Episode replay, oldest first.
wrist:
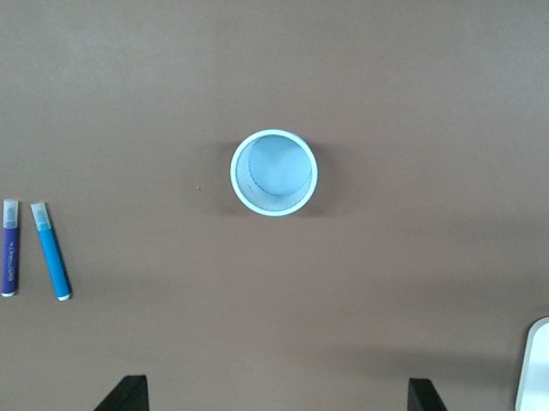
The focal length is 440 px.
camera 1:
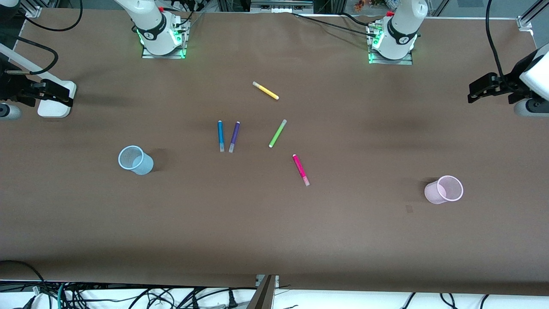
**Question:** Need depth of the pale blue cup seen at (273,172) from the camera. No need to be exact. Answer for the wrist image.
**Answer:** approximately 554 millimeters

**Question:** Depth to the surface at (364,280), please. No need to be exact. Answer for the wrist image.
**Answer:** approximately 578 millimeters

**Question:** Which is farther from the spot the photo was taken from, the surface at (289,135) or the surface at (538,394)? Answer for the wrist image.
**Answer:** the surface at (538,394)

